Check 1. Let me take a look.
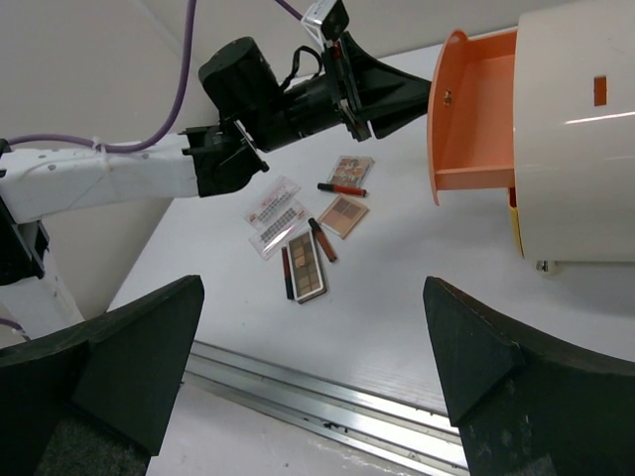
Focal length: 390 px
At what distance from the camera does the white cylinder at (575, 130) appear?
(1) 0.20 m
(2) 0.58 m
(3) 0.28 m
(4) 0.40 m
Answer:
(3) 0.28 m
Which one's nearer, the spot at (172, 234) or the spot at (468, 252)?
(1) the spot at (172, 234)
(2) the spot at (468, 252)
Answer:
(2) the spot at (468, 252)
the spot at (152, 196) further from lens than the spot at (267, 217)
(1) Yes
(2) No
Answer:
(2) No
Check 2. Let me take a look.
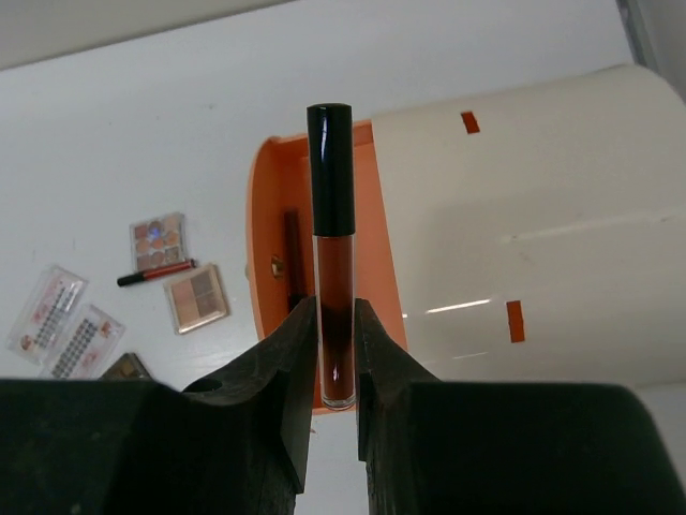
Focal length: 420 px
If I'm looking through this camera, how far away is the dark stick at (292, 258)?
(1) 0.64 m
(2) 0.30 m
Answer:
(2) 0.30 m
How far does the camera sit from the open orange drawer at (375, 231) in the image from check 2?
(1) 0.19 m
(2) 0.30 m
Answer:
(2) 0.30 m
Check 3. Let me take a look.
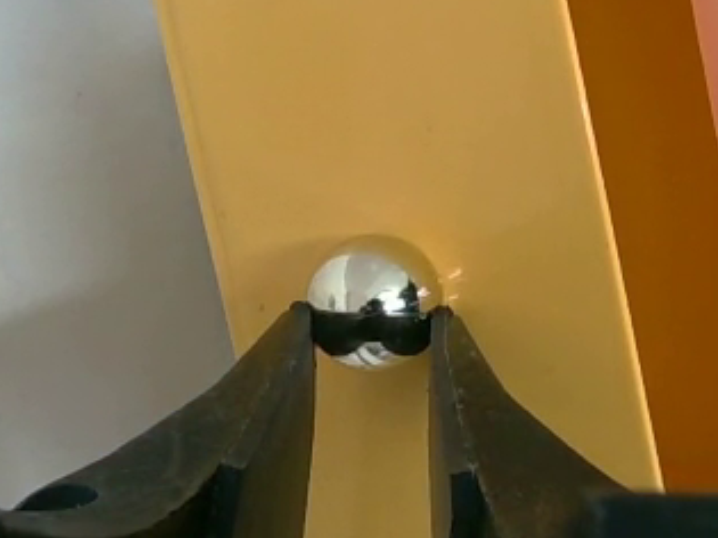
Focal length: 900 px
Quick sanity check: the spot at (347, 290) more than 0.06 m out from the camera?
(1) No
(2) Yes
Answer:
(2) Yes
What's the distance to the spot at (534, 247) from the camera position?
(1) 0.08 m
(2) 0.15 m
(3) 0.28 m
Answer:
(2) 0.15 m
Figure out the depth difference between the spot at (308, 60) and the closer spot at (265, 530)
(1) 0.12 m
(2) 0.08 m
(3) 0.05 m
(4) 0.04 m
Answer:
(3) 0.05 m
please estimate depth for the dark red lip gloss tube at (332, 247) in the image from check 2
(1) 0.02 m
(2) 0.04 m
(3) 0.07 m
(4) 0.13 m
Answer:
(4) 0.13 m
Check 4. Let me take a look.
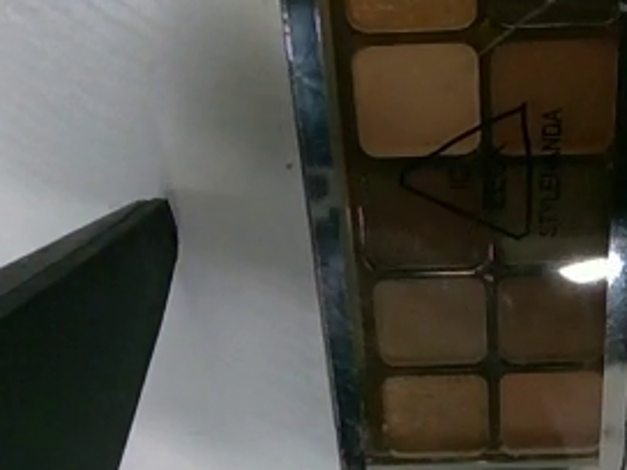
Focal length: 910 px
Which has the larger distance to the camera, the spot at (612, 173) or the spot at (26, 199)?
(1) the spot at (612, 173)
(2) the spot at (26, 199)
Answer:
(2) the spot at (26, 199)
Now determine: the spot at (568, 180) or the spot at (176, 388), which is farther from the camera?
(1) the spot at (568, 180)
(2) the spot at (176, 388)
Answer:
(2) the spot at (176, 388)
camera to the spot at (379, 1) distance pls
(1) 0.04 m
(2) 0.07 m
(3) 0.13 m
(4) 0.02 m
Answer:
(3) 0.13 m
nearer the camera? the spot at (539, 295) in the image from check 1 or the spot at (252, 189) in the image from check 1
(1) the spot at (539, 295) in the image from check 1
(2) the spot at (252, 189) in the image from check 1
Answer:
(1) the spot at (539, 295) in the image from check 1
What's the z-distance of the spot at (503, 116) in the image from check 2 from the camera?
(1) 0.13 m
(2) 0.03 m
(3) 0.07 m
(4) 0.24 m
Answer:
(4) 0.24 m
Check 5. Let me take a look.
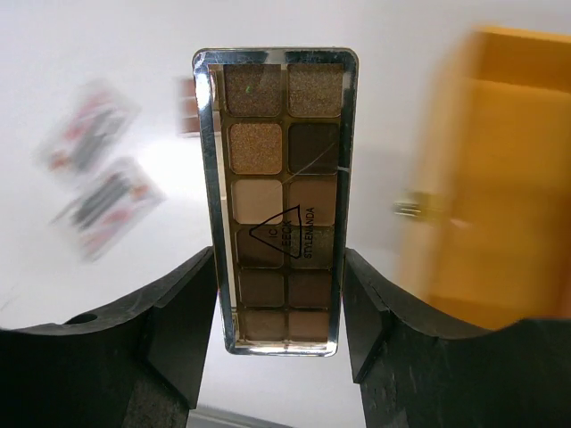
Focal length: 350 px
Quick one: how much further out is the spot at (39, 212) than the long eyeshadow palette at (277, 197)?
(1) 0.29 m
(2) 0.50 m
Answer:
(1) 0.29 m
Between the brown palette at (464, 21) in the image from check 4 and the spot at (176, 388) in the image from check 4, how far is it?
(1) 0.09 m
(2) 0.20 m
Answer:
(1) 0.09 m
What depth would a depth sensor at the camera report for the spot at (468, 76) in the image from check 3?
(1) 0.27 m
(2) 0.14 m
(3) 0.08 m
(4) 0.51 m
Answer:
(2) 0.14 m
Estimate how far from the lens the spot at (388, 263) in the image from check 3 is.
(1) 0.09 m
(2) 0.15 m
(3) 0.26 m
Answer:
(2) 0.15 m
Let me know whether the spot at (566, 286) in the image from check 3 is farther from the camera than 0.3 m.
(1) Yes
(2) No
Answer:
(2) No
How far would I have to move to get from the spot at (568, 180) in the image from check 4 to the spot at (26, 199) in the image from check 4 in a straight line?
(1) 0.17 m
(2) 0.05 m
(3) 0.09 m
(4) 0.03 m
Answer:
(3) 0.09 m
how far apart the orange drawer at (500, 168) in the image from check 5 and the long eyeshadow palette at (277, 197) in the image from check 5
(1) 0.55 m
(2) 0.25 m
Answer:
(2) 0.25 m
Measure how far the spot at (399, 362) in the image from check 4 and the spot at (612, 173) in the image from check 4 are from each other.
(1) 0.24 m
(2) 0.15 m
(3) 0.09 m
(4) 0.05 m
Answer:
(4) 0.05 m
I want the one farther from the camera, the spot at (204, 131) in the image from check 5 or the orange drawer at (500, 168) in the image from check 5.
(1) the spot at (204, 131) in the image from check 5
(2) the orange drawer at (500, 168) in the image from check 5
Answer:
(2) the orange drawer at (500, 168) in the image from check 5
